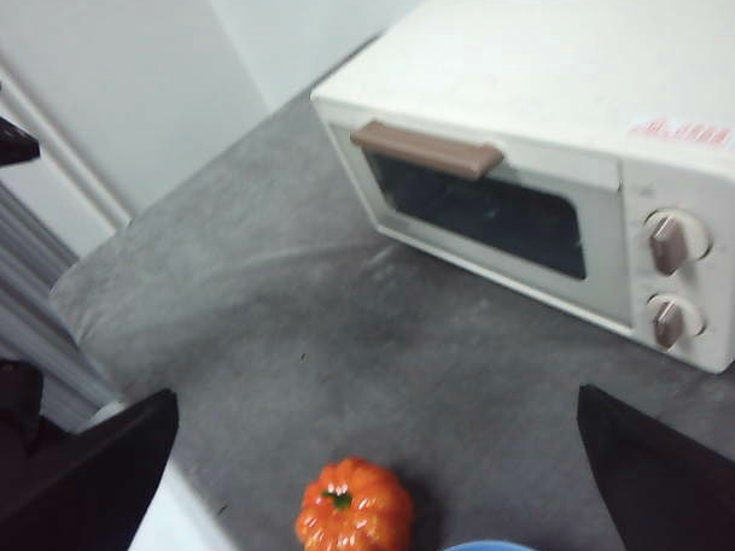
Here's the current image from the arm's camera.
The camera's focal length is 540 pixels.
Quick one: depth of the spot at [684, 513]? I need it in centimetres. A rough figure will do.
8 cm
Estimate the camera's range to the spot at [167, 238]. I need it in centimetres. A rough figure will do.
81 cm
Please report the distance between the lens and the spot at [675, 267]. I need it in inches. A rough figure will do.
12 in
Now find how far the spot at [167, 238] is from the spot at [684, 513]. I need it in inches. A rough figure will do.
32 in
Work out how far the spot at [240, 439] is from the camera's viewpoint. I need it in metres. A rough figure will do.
0.51 m
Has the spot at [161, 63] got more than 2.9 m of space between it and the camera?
No
